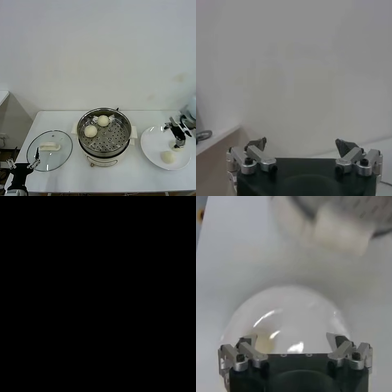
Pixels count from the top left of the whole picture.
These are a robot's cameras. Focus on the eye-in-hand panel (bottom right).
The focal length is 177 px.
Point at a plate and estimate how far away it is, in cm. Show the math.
Position in the image: (288, 310)
Edges: (230, 319), (342, 319)
Span in the image = 342 - 230 = 112 px
Real span ~ 27.6 cm
Depth = focal length * real span / span in the image = 177 * 27.6 / 112 = 43.6 cm
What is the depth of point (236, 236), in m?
0.405
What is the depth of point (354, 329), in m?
0.462
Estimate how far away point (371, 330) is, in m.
0.471
